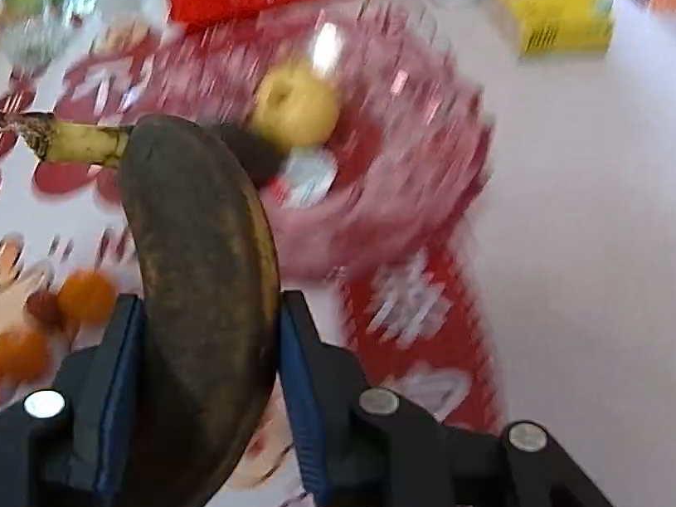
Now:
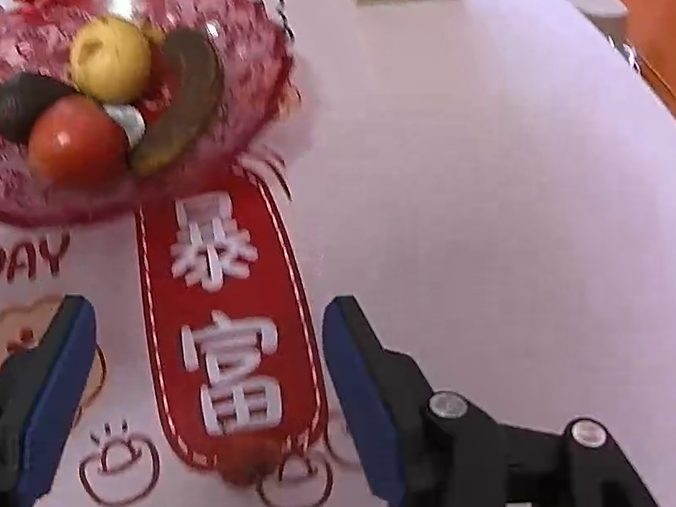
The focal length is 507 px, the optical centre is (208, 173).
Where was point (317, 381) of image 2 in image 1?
hidden
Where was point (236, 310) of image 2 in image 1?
[428, 365]
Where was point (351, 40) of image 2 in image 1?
[516, 97]
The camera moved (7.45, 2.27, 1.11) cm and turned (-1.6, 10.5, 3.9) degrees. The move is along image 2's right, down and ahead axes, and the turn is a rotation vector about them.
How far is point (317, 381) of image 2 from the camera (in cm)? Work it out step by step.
Same point in image 1: hidden, so can't triangulate
Depth ~ 26.0 cm
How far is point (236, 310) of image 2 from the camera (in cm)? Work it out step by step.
Same point in image 1: (428, 365)
Lens distortion: too large to triangulate
Depth ~ 29.3 cm
